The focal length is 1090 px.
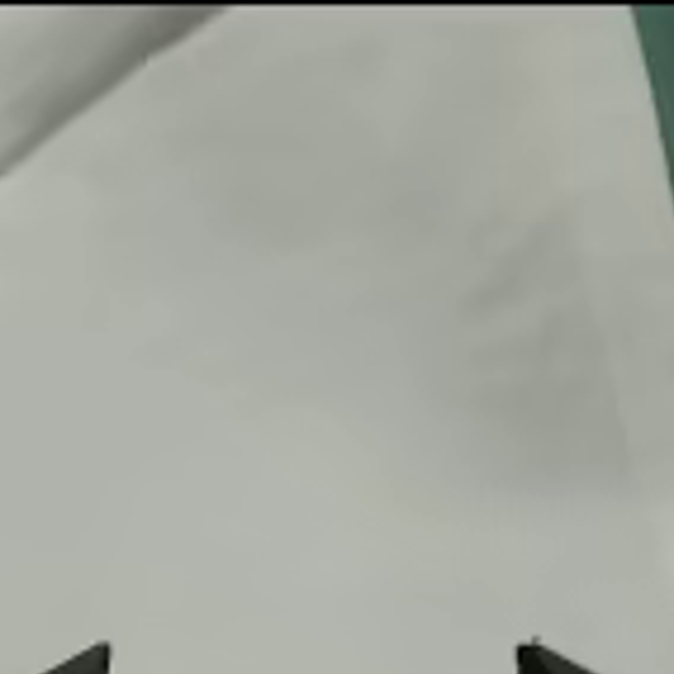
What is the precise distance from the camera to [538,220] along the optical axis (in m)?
0.219

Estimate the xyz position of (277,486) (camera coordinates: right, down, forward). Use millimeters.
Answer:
(-15, 37, 271)

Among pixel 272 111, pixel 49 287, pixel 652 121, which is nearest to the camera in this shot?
pixel 652 121

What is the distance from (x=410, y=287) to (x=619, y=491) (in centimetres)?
6.2

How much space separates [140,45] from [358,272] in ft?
0.273

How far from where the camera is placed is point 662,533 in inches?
8.33

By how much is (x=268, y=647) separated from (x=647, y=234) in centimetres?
14.7

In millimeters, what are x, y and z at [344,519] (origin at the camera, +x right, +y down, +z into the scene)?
(2, 44, 259)

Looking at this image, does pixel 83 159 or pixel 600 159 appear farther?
pixel 83 159

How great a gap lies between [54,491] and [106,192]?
0.311 feet

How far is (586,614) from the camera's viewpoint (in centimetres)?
22.4

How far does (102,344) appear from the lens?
0.993ft

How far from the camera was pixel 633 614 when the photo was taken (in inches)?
8.56

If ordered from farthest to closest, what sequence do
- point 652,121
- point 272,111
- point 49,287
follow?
point 49,287 > point 272,111 > point 652,121

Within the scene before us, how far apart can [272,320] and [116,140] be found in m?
0.066

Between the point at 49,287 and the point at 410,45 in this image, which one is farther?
the point at 49,287

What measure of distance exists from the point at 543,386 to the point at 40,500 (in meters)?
0.177

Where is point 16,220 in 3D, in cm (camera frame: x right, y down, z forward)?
(-9.2, -3.3, 31.6)

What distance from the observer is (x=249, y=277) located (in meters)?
0.266

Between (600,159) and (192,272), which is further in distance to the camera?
(192,272)

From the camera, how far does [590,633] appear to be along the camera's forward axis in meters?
0.224

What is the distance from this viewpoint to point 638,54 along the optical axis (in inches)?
8.00

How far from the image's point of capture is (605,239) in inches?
8.31
